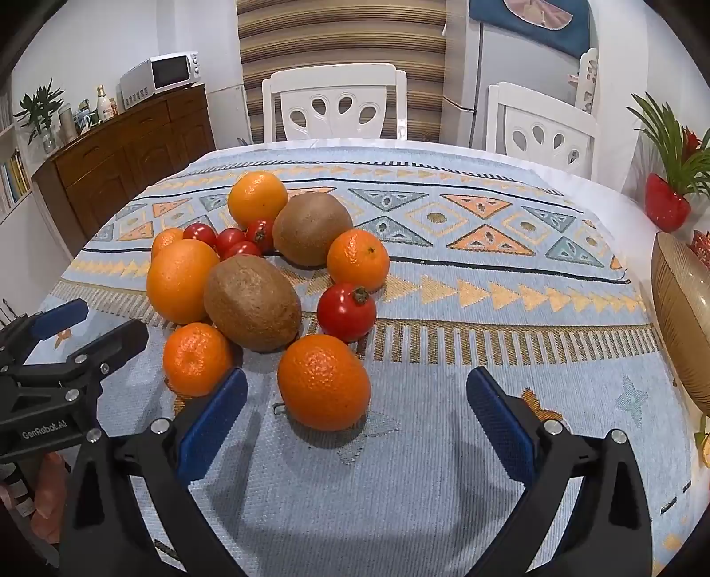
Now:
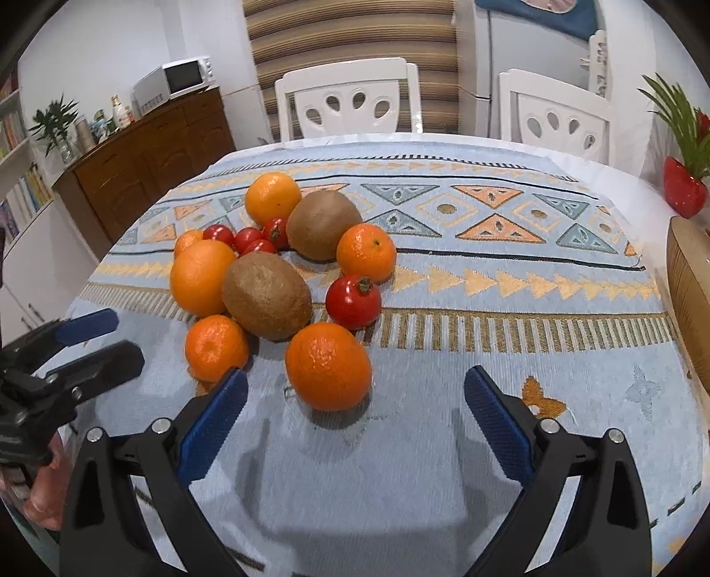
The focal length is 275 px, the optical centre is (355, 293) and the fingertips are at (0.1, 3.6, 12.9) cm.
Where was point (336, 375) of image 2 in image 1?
[337, 392]
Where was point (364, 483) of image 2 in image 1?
[363, 501]
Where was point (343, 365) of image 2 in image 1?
[344, 381]
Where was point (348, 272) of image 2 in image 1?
[340, 280]
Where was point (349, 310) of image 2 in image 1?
[343, 320]
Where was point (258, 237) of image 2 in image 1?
[242, 239]
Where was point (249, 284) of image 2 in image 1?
[235, 290]
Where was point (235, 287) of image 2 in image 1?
[220, 292]
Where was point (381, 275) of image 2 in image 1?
[374, 284]
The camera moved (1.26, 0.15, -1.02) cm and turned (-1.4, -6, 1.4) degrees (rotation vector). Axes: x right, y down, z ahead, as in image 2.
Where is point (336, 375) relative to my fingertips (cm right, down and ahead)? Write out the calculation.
In image 1: (337, 392)
Lens distortion: small
With the camera's turn undone = (337, 392) rotated by (1.4, 6, -1.4) degrees = (368, 384)
Parallax in x = 368 − 336 = 32 px
Pixels from centre = 368 − 355 = 13 px
Depth = (focal length × move right − pixels from centre × move ahead) / parallax = (275 × 1.26 − 13 × (-1.02)) / 32 = (346.5 − (-13.26)) / 32 = 359.76 / 32 = 11.2 cm
Right of the camera = (x − centre x) × depth / focal length = (336 − 355) × 11.2 / 275 = -0.8 cm
Down from the camera = (y − centre y) × depth / focal length = (375 − 293) × 11.2 / 275 = 3.3 cm
Offset = (right, down, depth) − fingertips = (-0.8, 3.3, 11.2) − (0.1, 3.6, 12.9) = (-0.9, -0.3, -1.7) cm
If I closed now, would that point be between the fingertips? yes
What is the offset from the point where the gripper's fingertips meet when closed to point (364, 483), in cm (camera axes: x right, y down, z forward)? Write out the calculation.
In image 1: (363, 501)
Lens distortion: large, but it mostly cancels out here
With the camera's turn undone = (363, 501) rotated by (1.4, 6, -1.4) degrees = (397, 492)
Parallax in x = 397 − 364 = 33 px
Pixels from centre = 397 − 355 = 42 px
Depth = (focal length × move right − pixels from centre × move ahead) / parallax = (275 × 1.26 − 42 × (-1.02)) / 33 = (346.5 − (-42.84)) / 33 = 389.34 / 33 = 11.8 cm
Right of the camera ≈ 0.4 cm
Down from the camera ≈ 9.8 cm
Offset = (right, down, depth) − fingertips = (0.4, 9.8, 11.8) − (0.1, 3.6, 12.9) = (0.3, 6.2, -1.1) cm
If I closed now, would that point be between the fingertips? no
